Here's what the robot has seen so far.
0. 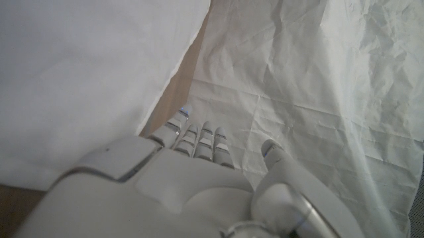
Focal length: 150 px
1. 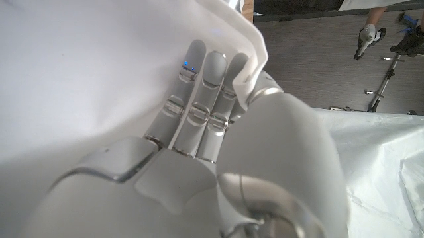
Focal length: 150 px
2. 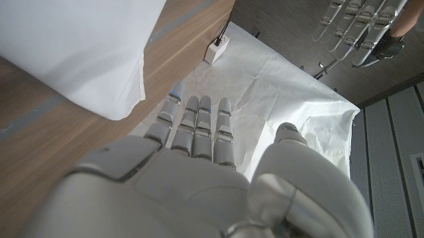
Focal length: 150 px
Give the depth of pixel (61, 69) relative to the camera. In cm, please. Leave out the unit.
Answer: 17.7
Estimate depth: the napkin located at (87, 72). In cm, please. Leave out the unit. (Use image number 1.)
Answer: 15.6
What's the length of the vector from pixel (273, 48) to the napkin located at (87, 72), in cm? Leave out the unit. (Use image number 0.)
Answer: 51.3
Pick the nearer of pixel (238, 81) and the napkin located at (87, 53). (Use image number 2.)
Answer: napkin located at (87, 53)
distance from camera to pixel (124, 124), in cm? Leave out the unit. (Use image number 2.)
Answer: 41.4
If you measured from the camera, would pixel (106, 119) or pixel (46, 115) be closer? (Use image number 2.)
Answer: pixel (46, 115)
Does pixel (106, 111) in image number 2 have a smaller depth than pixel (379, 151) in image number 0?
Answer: Yes.
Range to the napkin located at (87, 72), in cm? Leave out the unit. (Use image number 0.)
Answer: 12.1
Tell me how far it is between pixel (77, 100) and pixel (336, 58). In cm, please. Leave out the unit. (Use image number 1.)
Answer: 192.3
